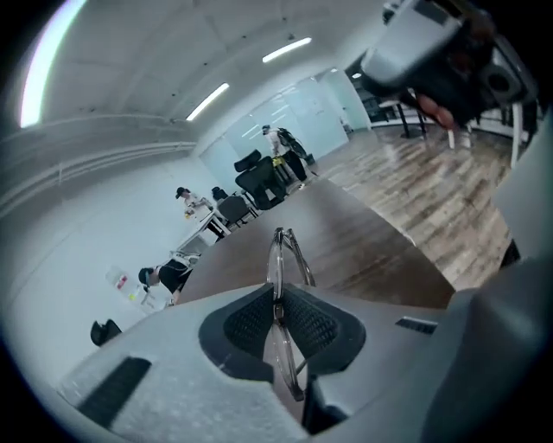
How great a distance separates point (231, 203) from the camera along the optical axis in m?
1.944

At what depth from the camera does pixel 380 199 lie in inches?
47.50

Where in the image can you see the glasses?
(279, 256)

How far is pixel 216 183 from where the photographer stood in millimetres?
4203

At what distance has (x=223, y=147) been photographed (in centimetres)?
363.8

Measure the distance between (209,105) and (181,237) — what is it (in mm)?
3896

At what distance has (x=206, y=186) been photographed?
12.333ft

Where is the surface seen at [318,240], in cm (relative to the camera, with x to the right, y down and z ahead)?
(9.4, 4.9, 28.5)

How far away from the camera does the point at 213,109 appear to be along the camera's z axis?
3.041m

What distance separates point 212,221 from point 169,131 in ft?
10.473

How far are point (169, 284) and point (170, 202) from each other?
6.731ft

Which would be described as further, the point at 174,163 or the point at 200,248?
the point at 174,163

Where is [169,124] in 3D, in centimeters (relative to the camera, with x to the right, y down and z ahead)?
(-282.9, -252.2, 241.7)

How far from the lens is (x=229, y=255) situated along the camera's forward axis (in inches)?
19.17

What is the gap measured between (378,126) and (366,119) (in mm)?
422

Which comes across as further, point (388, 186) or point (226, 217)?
point (226, 217)

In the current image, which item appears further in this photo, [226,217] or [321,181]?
[226,217]

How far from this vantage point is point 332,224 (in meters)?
0.297
